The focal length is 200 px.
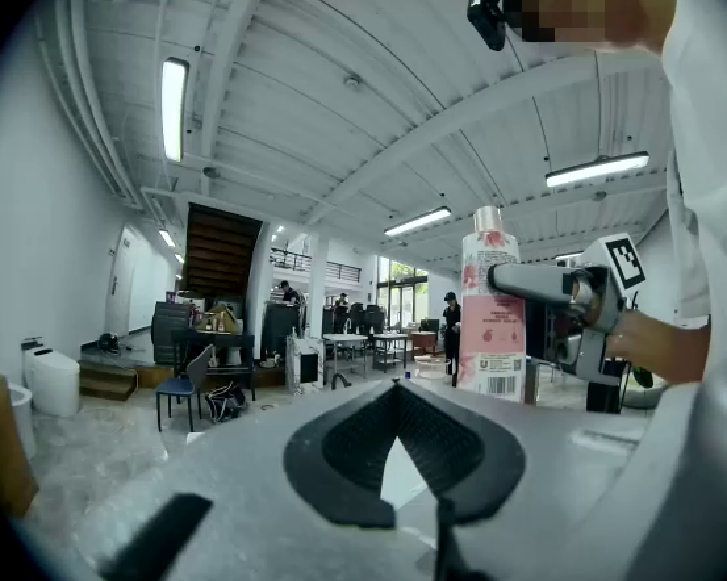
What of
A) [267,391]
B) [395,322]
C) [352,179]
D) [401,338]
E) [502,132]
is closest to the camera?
[502,132]

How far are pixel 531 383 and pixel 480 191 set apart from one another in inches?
95.49

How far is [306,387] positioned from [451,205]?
3.50m

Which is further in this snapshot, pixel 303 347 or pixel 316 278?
pixel 316 278

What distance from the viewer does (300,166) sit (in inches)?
85.31

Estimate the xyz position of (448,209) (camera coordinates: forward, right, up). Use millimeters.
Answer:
(2346, 1114, 1075)

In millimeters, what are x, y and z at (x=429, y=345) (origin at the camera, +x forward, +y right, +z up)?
(5273, 1825, -1554)

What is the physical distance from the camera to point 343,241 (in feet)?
12.79

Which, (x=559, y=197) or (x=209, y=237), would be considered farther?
(x=209, y=237)

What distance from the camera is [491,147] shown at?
4.961ft

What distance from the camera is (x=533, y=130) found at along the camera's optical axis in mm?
1140

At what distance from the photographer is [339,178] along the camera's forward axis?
2.39 metres

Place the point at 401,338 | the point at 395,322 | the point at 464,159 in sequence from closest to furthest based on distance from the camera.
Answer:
1. the point at 464,159
2. the point at 401,338
3. the point at 395,322

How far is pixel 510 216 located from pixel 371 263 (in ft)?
12.42

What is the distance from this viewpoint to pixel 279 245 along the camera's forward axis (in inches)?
228.62

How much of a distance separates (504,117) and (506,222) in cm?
230.1

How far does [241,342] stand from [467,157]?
11.203 ft

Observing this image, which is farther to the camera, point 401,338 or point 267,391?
point 401,338

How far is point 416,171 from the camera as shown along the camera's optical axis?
2.12m

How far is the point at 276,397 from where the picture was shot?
246.5cm

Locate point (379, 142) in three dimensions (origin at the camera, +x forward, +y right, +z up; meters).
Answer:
(1.750, 0.130, 1.528)

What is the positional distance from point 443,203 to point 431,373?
280.5cm

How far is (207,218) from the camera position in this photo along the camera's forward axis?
115.57 inches
